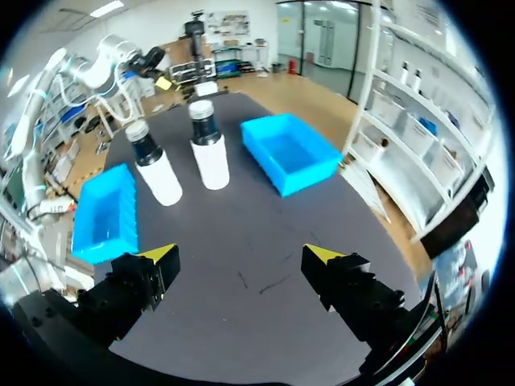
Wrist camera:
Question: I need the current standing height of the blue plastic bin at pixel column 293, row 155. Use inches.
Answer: 2.9

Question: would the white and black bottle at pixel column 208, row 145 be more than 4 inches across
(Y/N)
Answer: N

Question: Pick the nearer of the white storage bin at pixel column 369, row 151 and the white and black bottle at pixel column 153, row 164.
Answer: white and black bottle

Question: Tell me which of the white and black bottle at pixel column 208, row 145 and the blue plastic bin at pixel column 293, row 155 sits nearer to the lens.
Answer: white and black bottle

